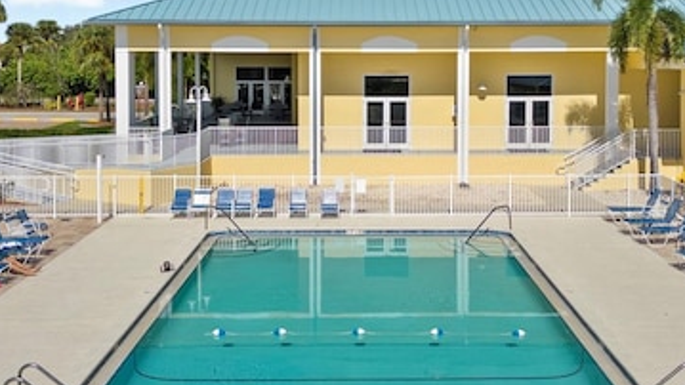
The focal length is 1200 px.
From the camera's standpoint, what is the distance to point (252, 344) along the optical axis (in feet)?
56.7

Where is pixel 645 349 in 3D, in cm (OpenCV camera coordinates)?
(389, 202, 1538)

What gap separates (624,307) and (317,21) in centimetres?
1880

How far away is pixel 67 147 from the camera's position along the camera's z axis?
31.2 m

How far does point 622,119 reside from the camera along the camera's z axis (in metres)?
37.5

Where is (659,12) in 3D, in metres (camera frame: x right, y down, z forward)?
(8.03, -4.57, 30.48)

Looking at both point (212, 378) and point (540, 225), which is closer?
point (212, 378)

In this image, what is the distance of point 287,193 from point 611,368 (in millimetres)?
18780

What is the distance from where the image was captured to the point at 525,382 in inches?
593

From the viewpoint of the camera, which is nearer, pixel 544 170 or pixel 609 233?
pixel 609 233

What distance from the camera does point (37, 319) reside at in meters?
17.5

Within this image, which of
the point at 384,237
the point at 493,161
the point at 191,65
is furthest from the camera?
the point at 191,65

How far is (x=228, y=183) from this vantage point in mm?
34845

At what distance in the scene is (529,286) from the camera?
21.6 meters

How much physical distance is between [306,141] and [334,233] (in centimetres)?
963

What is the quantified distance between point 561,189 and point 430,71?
370 inches

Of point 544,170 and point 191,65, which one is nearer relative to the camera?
point 544,170

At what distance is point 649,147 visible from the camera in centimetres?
3275

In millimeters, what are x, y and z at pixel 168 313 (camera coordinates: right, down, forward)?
(-2778, 1939, 19313)

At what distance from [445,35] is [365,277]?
14.4 meters

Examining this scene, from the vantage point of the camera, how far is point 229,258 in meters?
24.9

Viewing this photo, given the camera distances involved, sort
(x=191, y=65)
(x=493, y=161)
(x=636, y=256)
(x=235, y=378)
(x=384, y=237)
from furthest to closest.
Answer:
(x=191, y=65), (x=493, y=161), (x=384, y=237), (x=636, y=256), (x=235, y=378)

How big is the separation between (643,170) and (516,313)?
53.0ft
